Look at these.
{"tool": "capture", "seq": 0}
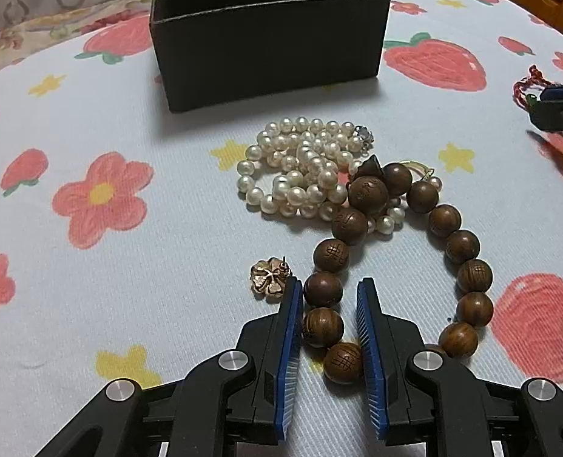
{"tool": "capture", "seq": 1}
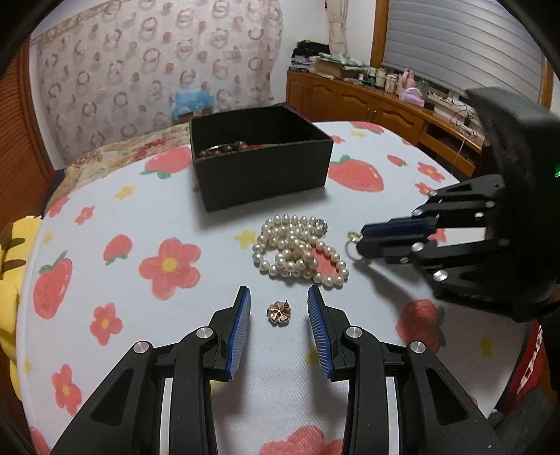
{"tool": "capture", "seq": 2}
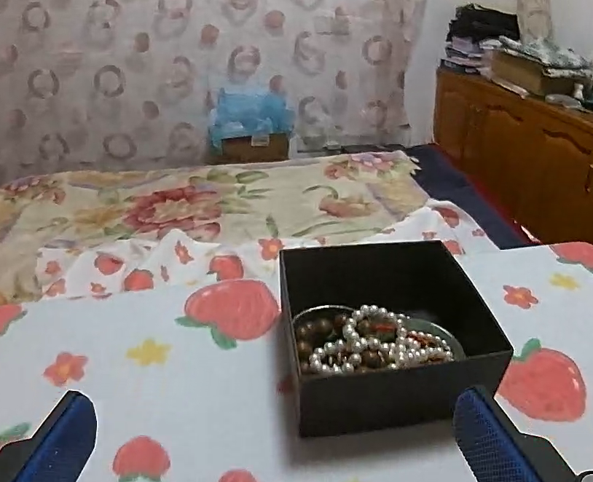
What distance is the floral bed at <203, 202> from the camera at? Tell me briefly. Maybe 47.7 in.
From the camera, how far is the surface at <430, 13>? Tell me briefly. Depth: 79.5 in.
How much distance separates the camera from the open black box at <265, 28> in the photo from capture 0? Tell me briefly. The depth is 6.6 in.
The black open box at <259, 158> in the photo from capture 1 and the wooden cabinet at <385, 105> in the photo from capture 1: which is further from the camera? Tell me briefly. The wooden cabinet lies farther out.
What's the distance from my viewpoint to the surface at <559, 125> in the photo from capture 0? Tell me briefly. The surface at <559, 125> in the photo from capture 0 sits about 6.4 in away.
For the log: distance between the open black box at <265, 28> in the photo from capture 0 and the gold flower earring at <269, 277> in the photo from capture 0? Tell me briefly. ~4.8 in
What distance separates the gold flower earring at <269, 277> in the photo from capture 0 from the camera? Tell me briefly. Approximately 5.3 in.
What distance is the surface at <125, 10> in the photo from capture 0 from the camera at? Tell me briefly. It's roughly 39.4 in from the lens.
